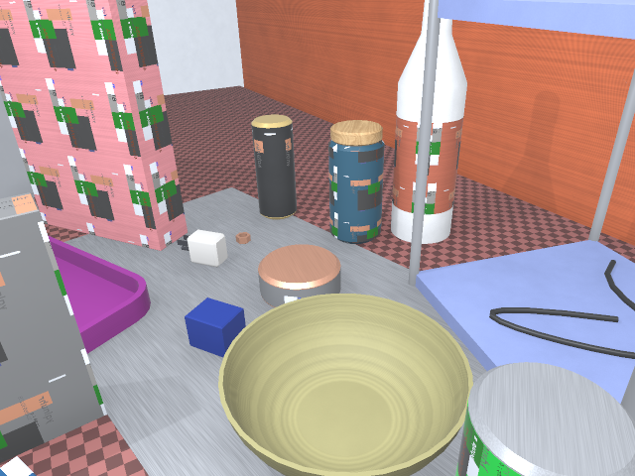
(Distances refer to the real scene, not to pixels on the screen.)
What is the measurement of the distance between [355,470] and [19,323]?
235mm

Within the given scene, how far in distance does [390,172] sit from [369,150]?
291mm

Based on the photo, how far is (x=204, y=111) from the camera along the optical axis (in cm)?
125.1

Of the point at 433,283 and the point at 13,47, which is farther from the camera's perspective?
the point at 13,47

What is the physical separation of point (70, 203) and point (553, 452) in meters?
0.612

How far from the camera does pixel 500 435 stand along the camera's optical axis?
209 millimetres

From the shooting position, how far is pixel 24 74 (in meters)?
0.554

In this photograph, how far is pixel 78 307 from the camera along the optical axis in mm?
485

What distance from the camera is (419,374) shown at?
368 millimetres

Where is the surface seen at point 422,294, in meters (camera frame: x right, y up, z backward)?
(0.108, -0.058, -0.494)

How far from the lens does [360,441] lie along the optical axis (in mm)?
333

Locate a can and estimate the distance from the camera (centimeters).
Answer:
(275,166), 62.1 centimeters

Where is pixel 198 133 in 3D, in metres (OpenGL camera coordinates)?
(-0.265, 0.234, -1.066)

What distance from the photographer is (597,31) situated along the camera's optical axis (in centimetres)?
24.3

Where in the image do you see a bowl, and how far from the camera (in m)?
[345, 387], 0.378 m

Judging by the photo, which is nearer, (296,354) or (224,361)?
(224,361)

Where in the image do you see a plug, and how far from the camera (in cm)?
(205, 247), 54.2 cm

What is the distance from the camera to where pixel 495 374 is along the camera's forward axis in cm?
24.2

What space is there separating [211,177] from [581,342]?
2.014 ft

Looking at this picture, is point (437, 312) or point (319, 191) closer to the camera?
point (437, 312)
